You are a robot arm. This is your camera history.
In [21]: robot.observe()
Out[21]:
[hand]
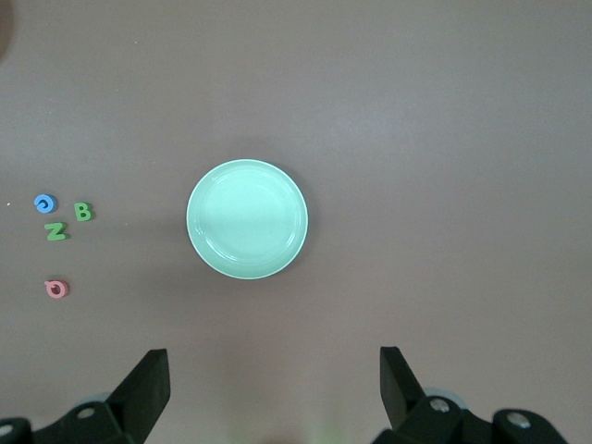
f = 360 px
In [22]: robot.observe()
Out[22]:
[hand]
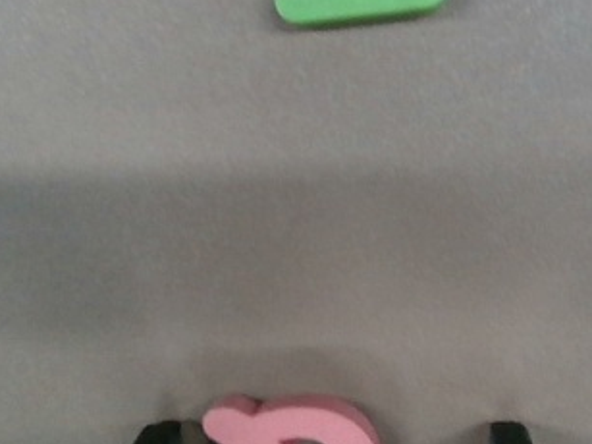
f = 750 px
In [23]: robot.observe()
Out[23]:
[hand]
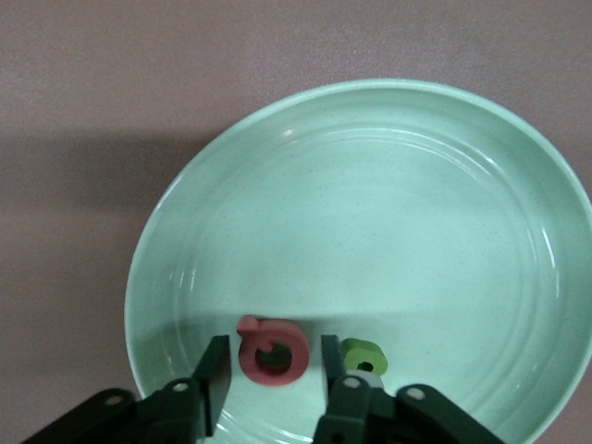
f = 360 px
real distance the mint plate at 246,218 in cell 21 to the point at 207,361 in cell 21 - 278mm
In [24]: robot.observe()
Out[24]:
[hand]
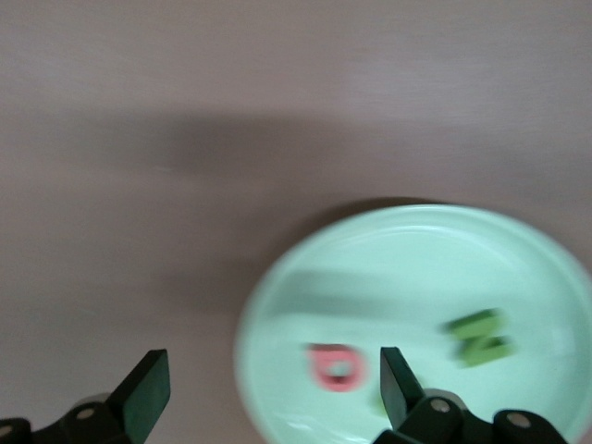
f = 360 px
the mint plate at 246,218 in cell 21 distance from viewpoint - 606mm
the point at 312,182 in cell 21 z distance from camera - 599mm
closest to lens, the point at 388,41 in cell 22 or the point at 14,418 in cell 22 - The point at 388,41 in cell 22
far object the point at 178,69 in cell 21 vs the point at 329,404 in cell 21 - The point at 329,404 in cell 21
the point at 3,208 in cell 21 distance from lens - 613mm
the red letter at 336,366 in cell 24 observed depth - 226mm
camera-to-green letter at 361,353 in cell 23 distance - 165mm
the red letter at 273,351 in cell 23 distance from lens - 163mm
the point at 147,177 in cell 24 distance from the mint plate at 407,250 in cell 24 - 157mm
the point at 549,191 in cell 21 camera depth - 594mm
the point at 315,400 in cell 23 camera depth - 177mm
